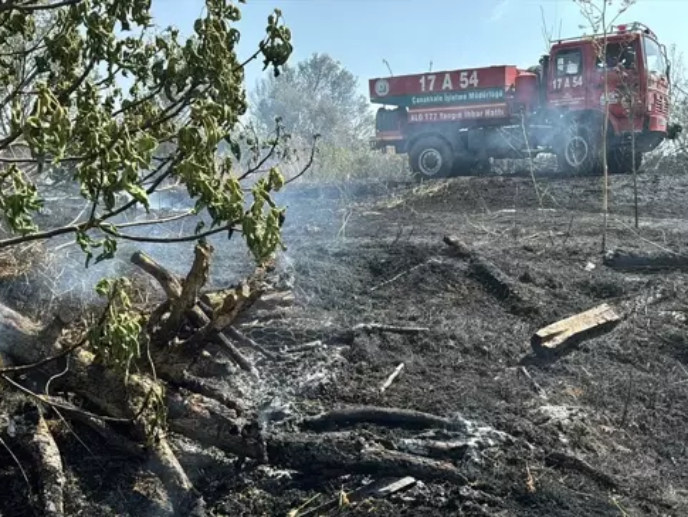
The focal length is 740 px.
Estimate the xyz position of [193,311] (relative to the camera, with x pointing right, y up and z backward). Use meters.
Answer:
(-0.70, -0.25, -3.48)

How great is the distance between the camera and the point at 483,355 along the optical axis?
14.0ft

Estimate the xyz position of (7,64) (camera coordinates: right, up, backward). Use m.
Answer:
(-1.39, 0.80, -3.13)

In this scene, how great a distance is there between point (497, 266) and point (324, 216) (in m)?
4.29

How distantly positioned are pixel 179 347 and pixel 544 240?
459cm

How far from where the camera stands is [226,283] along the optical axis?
5159mm

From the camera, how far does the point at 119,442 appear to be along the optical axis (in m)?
3.02

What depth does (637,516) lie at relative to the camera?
2725 millimetres

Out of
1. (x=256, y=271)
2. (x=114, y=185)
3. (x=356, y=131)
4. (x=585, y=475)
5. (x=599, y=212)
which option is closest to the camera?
(x=114, y=185)

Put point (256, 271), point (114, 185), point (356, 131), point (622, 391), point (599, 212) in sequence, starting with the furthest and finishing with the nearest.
point (356, 131), point (599, 212), point (256, 271), point (622, 391), point (114, 185)

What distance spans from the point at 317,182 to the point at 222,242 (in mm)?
9730

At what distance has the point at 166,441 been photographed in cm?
313

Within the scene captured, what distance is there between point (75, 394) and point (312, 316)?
1.92m

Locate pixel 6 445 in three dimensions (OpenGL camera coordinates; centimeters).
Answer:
(-127, -70, -285)

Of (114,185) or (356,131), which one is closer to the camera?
(114,185)

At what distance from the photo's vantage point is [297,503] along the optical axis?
9.33 ft

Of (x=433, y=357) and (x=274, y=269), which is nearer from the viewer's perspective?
(x=433, y=357)

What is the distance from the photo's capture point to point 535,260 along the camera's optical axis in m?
6.20

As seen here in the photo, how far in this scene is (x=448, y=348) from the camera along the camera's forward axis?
14.2 feet

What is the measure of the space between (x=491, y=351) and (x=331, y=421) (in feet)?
4.37

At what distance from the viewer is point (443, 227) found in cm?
831

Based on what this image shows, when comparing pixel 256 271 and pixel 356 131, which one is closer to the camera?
pixel 256 271

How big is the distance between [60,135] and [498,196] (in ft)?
34.8
